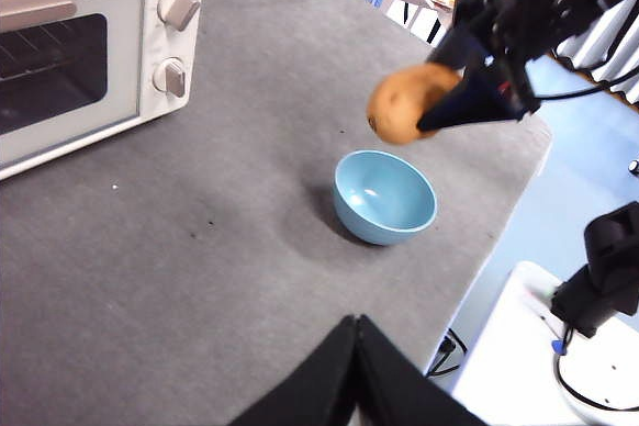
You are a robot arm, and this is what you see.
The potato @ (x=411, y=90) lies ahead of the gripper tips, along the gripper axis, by 11.8 inches.
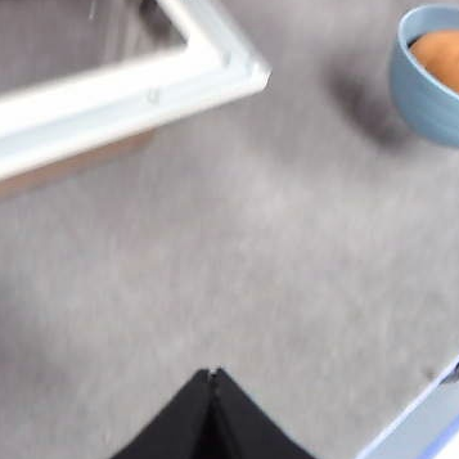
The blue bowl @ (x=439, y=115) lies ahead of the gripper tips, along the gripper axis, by 11.9 inches.
